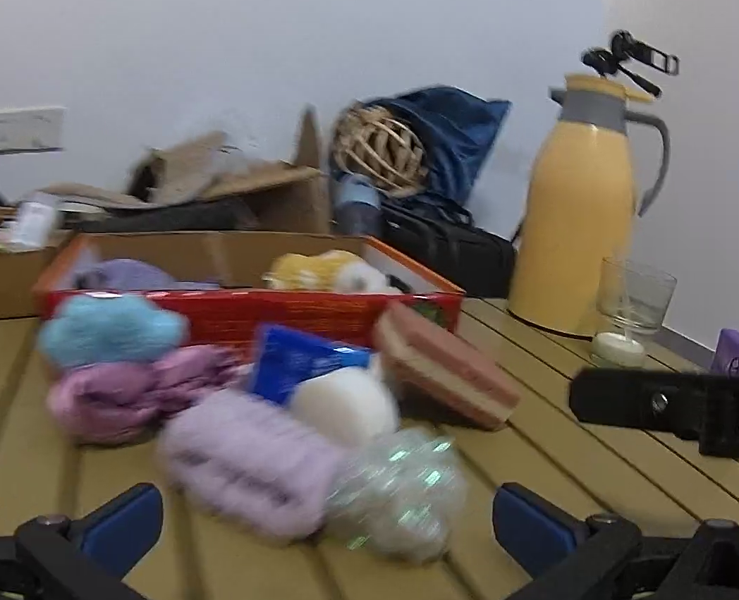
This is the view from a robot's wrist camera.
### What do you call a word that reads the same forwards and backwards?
A palindrome

### Need depth of point (x=193, y=250) from the camera. Use cm.
55.8

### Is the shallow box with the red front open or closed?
It is open at the top, with soft items visible inside.

### need distance point (x=465, y=575) to point (x=709, y=73)
Use cm.
214.2

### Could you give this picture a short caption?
Robot grippers facing a cluttered slatted table

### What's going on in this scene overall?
Dark gripper fingers with blue pads reach in from the bottom of the view toward a jumble of soft, colourful items on a slatted surface. Behind them are an open box, a tall jug, a glass and some bags and torn cardboard against a plain pale wall.

